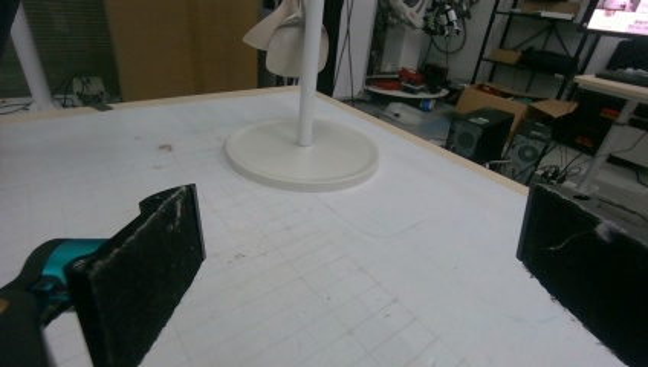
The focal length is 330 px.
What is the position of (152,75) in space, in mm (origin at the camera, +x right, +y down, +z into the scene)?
(-886, -549, 1698)

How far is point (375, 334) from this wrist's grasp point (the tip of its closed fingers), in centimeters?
15.1

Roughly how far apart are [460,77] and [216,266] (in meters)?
3.447

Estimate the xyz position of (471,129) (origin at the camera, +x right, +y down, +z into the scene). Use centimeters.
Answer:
(70.6, -25.6, 159.2)

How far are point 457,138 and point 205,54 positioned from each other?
139.6 centimetres

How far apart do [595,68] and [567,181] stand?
129.7cm

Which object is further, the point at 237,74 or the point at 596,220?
the point at 237,74

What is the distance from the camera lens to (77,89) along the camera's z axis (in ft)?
6.452

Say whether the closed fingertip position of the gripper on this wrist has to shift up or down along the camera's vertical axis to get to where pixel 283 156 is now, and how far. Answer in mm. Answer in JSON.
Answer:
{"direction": "up", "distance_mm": 39}

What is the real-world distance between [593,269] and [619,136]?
1923 millimetres

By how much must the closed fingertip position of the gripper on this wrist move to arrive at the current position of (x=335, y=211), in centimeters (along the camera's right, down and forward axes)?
(0.2, 2.4, 23.3)

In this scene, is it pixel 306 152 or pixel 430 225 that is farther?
pixel 306 152

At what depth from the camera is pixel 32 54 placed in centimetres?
179.7

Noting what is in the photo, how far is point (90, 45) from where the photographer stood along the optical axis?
2.106 metres

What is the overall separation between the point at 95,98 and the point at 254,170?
6.752ft

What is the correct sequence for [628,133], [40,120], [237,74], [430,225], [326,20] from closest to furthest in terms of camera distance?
1. [430,225]
2. [40,120]
3. [326,20]
4. [628,133]
5. [237,74]

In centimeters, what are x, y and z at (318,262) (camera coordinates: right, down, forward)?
(-0.5, 6.7, 27.9)

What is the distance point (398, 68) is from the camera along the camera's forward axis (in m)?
3.076

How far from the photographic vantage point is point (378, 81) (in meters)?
2.936

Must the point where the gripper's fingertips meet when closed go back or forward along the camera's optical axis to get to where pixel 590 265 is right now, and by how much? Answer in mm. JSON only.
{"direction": "back", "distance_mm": 47}

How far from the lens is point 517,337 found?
0.763 feet

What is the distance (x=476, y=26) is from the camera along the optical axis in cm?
298.8

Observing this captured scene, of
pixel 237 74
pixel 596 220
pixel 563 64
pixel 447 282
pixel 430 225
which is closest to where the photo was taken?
pixel 596 220

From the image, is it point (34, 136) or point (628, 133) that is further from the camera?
point (628, 133)

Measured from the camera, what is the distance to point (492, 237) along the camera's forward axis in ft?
1.088

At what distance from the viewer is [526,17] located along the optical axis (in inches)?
101.81

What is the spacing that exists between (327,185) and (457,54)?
3.312 meters
